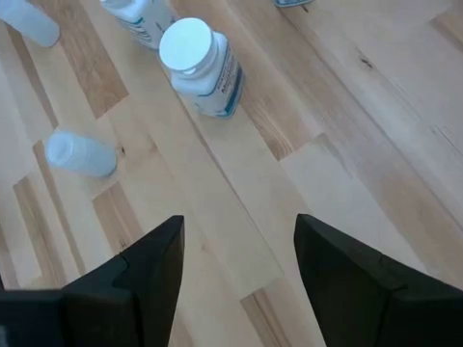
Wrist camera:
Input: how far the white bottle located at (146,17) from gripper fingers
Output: 0.236 metres.
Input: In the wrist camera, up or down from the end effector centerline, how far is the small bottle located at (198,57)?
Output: 0.057 metres up.
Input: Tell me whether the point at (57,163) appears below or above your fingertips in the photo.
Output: Above.
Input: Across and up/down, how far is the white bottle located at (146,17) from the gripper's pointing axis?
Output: 0.069 metres left; 0.090 metres up.
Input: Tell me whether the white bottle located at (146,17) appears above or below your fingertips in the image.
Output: Above.
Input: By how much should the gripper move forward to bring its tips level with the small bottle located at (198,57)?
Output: 0.129 metres.
